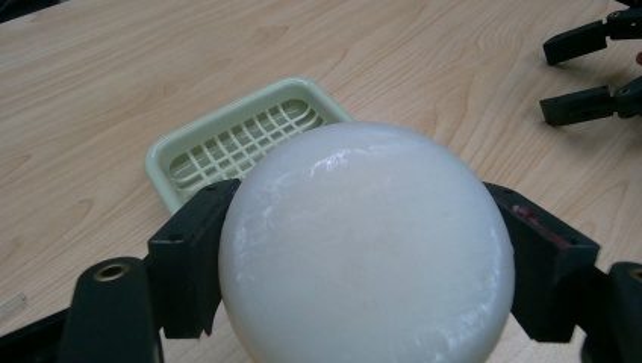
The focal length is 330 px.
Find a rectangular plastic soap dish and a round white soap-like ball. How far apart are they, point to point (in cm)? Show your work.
Rectangular plastic soap dish: at (208, 153), depth ≈ 21.2 cm
Round white soap-like ball: at (367, 253), depth ≈ 6.6 cm
Gap across the image ≈ 8.9 cm
Depth gap = 21.2 − 6.6 = 14.6 cm
Distance = √(gap across the image² + depth gap²) = √(8.9² + 14.6²) = 17.1 cm
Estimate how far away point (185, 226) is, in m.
0.071
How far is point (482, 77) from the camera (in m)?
0.281
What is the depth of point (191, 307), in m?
0.068
